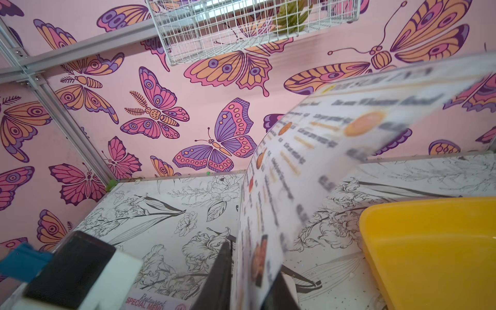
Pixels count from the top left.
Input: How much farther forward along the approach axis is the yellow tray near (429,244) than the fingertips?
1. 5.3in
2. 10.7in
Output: 1
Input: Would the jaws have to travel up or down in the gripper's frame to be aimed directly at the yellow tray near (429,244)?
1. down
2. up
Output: 1
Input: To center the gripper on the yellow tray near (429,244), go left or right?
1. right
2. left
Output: 1
